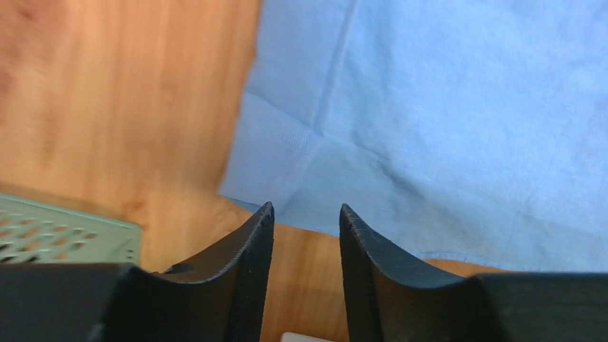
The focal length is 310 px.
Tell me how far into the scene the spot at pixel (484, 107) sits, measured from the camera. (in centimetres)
23.6
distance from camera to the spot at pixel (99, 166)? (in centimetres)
25.2
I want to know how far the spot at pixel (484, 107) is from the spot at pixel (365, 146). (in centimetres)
9.6
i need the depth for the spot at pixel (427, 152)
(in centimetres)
24.6
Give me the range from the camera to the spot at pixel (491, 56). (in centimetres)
22.6
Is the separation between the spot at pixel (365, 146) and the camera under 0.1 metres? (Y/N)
N
